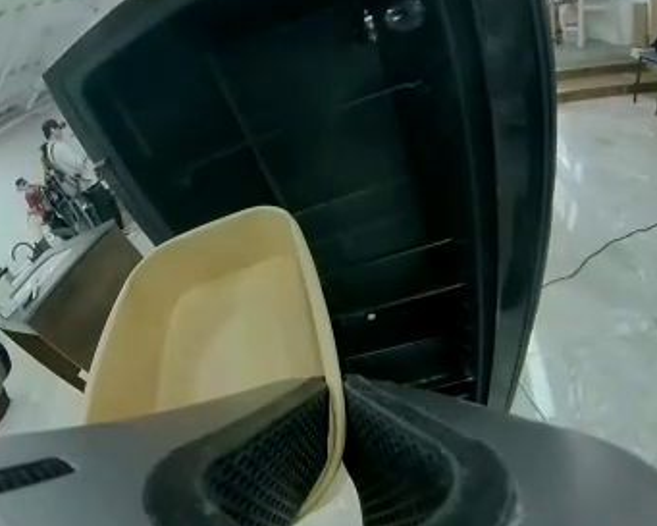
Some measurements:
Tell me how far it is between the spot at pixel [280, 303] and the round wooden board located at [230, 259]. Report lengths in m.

no round wooden board in this image

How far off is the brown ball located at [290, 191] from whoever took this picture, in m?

no brown ball visible

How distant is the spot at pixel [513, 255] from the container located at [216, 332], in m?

0.275 m

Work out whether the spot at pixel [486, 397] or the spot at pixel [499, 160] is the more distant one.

the spot at pixel [486, 397]

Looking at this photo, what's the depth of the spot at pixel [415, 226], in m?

0.375 m

